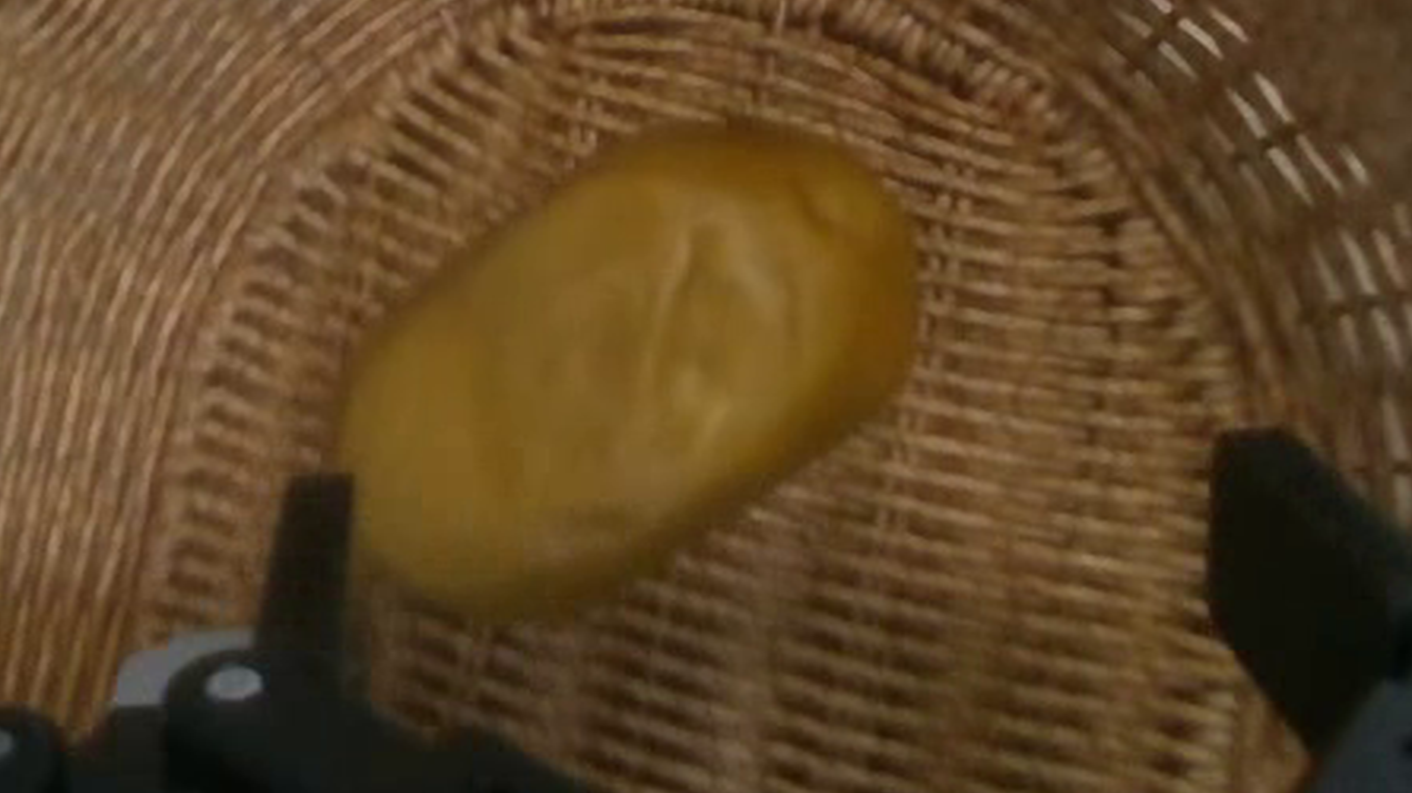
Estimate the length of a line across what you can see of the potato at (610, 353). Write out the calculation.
Physical span ≈ 4.9 cm
Opposite edges: (517, 219), (728, 521)
Span in pixels = √((728 − 517)² + (521 − 219)²) = 368 px
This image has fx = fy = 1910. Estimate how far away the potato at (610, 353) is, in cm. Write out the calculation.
Depth = focal length × physical span ÷ span in pixels = 1910 × 4.9 ÷ 368 = 25.4 cm
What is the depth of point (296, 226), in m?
0.326
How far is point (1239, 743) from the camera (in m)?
0.275
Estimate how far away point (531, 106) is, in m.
0.317
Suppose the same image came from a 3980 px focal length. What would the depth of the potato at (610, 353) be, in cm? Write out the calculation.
Depth = focal length × physical span ÷ span in pixels = 3980 × 4.9 ÷ 368 = 53.0 cm
